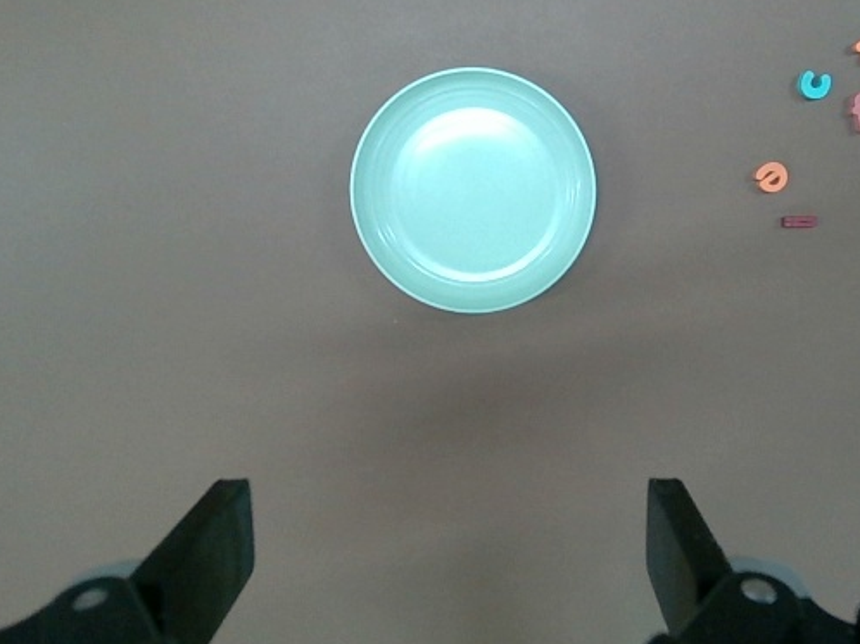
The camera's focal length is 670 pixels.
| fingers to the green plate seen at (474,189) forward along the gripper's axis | 15.8 in |
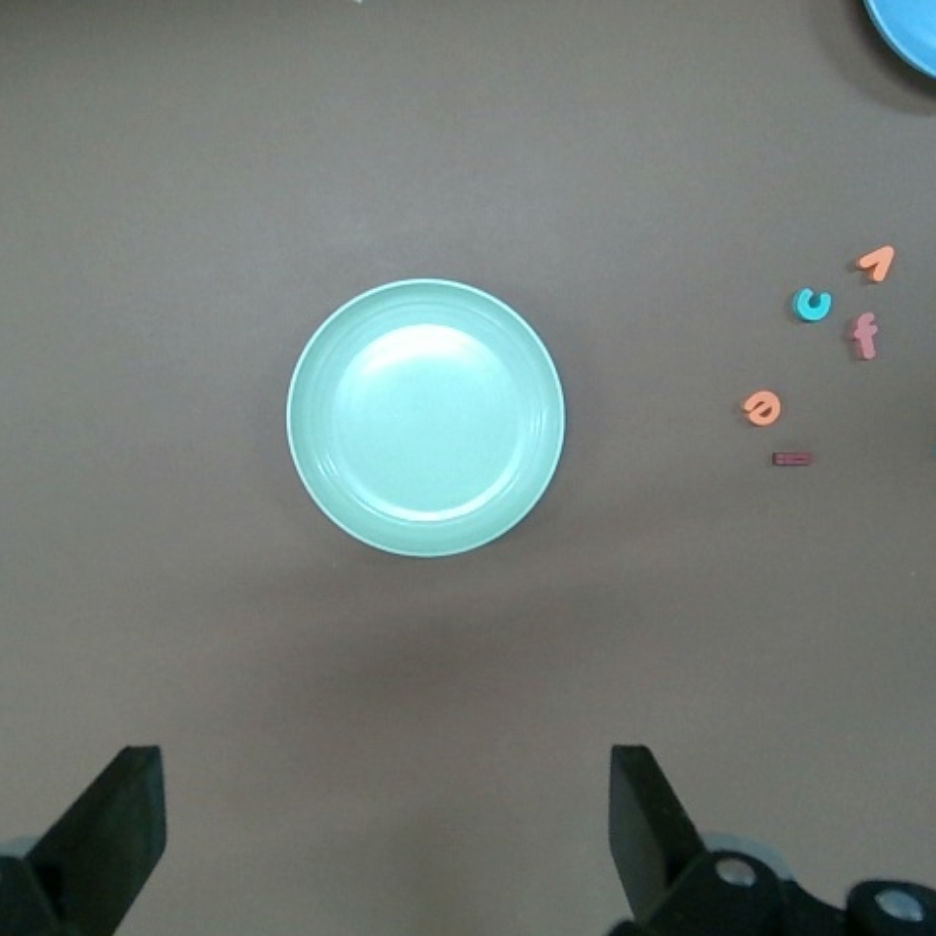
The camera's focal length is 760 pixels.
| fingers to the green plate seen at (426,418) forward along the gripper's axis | 15.8 in |
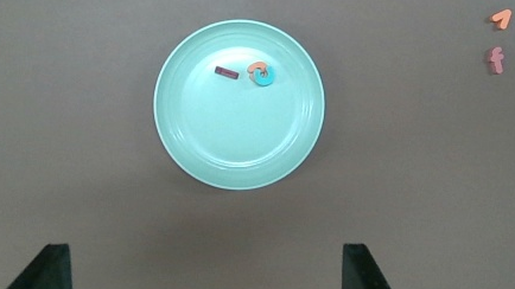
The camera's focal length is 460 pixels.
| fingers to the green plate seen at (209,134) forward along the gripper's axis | 15.1 in |
